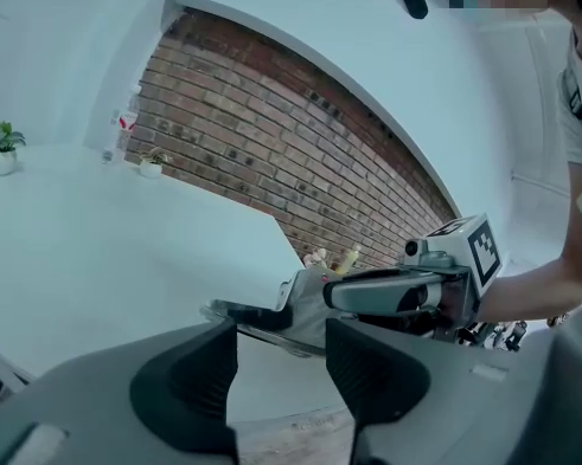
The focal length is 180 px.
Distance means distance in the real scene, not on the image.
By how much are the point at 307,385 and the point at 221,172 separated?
0.775 meters

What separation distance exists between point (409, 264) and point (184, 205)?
1.432ft

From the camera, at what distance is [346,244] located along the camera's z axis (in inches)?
44.14

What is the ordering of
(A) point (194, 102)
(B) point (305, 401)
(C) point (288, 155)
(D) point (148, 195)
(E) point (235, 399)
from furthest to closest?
(C) point (288, 155)
(A) point (194, 102)
(D) point (148, 195)
(B) point (305, 401)
(E) point (235, 399)

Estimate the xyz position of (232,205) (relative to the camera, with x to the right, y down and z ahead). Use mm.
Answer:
(-183, -87, 548)

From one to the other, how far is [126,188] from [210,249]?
24.4cm

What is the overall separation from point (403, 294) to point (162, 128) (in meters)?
0.884

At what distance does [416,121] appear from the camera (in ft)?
2.572

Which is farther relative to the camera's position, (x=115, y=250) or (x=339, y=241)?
(x=339, y=241)

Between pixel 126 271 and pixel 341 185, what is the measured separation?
0.960 metres

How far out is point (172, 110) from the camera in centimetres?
55.4

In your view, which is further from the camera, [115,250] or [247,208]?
[247,208]

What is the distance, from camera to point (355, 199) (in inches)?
39.52

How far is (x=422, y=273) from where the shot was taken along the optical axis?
153 millimetres

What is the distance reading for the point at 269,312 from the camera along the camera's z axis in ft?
0.465

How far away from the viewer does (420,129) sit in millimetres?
812

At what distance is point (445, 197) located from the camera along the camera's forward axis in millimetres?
1225

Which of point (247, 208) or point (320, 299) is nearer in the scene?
point (320, 299)

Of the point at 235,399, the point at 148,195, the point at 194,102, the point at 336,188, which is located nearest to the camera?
the point at 235,399

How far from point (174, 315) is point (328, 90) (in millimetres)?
982

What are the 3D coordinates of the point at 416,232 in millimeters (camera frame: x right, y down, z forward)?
(1051, -4, 1347)

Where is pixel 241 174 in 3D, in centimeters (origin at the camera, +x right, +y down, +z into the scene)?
(-21.7, -25.8, 75.4)

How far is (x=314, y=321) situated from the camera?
0.469 ft
